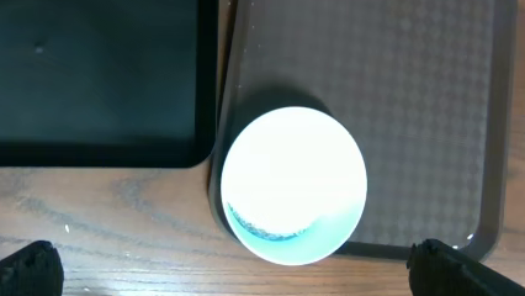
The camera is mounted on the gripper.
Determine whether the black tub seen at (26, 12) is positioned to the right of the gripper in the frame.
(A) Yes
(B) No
B
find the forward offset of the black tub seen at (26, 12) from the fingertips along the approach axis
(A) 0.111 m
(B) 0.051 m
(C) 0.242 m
C
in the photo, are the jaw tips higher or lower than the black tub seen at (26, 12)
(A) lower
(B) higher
A
